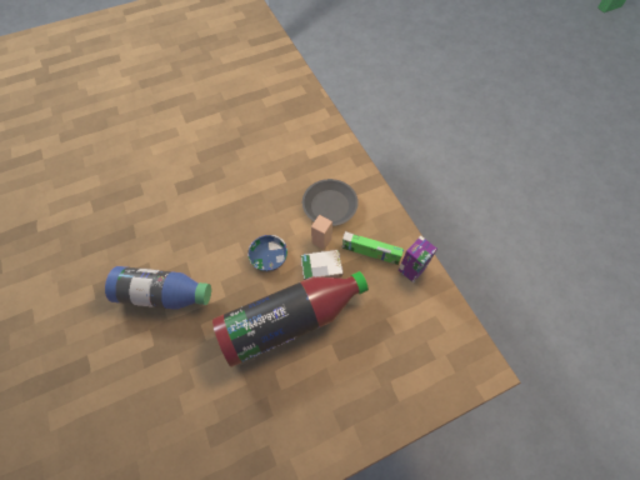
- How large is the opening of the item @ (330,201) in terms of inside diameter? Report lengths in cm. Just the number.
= 8.4
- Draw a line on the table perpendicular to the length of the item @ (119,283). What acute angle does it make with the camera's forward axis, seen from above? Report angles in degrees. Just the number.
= 7
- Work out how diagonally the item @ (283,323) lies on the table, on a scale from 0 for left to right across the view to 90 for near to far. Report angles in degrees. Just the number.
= 24
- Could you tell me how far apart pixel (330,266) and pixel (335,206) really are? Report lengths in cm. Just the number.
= 11.4
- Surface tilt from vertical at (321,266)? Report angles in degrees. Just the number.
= 90
